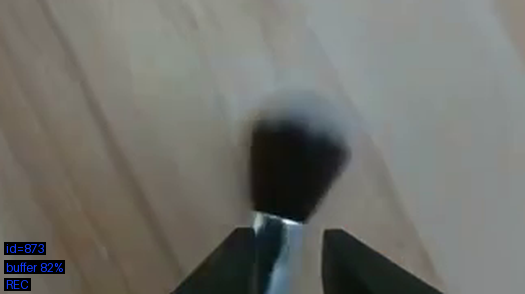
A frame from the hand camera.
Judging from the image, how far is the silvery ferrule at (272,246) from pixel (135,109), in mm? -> 45 mm
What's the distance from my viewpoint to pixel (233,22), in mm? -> 125 mm
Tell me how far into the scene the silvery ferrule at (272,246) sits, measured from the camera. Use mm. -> 123 mm
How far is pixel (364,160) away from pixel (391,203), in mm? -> 12 mm
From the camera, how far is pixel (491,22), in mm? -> 132 mm
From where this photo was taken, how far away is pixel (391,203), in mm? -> 127 mm
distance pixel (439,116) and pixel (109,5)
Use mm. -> 83 mm
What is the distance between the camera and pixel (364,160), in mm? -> 127 mm
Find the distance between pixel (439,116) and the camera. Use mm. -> 129 mm
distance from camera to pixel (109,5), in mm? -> 122 mm
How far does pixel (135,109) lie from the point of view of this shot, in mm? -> 121 mm
